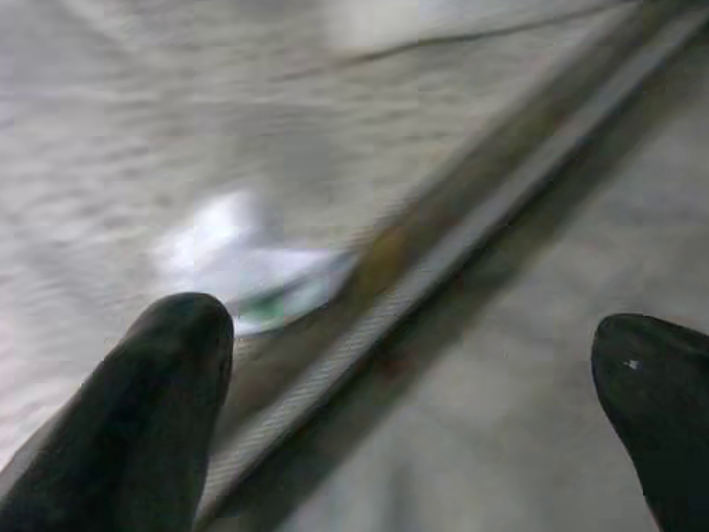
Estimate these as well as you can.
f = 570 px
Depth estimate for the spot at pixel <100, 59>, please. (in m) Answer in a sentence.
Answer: The spot at pixel <100, 59> is at a depth of 0.396 meters.
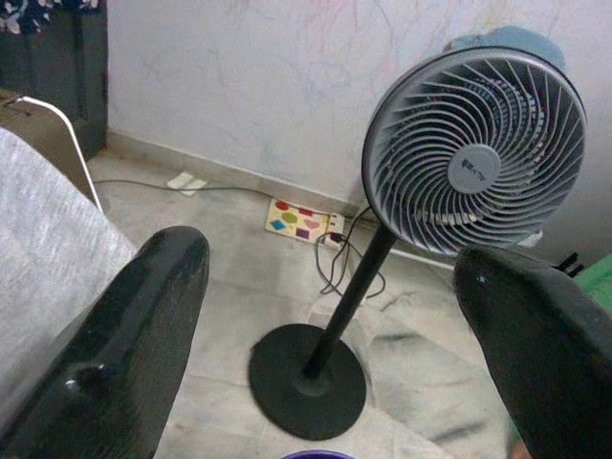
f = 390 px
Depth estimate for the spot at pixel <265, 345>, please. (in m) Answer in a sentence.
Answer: The spot at pixel <265, 345> is at a depth of 0.954 meters.
